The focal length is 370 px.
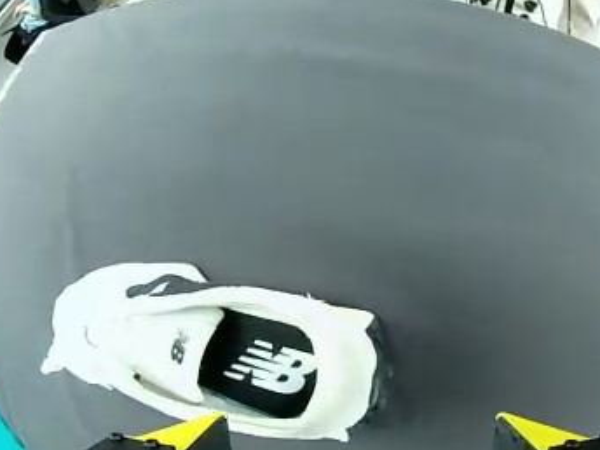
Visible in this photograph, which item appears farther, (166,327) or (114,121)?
(114,121)

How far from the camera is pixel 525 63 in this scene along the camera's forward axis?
0.300 metres

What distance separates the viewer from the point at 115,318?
0.700 ft

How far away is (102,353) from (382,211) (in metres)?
0.228

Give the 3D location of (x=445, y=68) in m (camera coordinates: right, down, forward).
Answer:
(0.133, -0.157, 0.317)

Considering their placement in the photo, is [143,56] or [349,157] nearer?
[349,157]

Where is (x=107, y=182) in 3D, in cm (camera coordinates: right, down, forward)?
(-22.1, -5.5, 37.9)

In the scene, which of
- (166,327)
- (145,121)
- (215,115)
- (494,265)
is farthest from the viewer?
(145,121)

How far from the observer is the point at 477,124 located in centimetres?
28.7

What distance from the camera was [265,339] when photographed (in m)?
0.207

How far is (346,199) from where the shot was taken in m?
0.292

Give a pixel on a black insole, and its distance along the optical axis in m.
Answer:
(259, 372), 0.199 m

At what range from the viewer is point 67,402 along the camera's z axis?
0.995 ft

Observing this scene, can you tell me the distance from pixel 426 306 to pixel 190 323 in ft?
0.526

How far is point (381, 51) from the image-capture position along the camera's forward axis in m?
0.342

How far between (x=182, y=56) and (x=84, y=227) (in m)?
0.236

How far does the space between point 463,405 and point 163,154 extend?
35.8 cm

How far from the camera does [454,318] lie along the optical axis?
0.238 m
